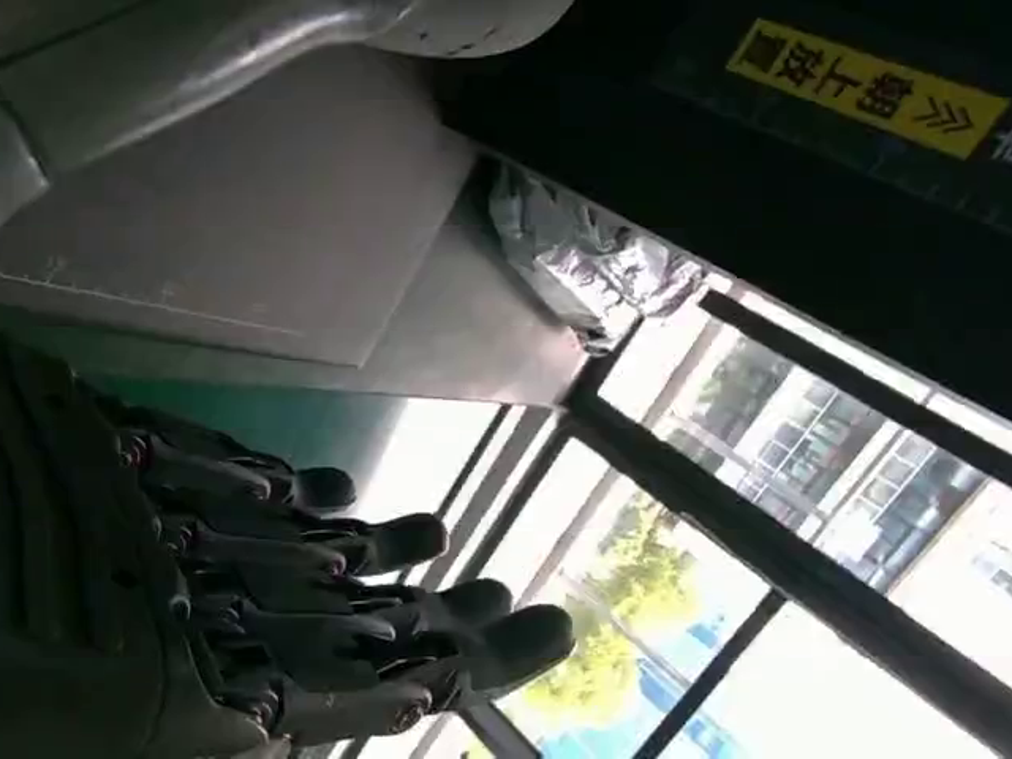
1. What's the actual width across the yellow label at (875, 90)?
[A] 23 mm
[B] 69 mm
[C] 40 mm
[A]
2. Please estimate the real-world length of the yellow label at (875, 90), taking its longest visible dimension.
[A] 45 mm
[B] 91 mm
[B]
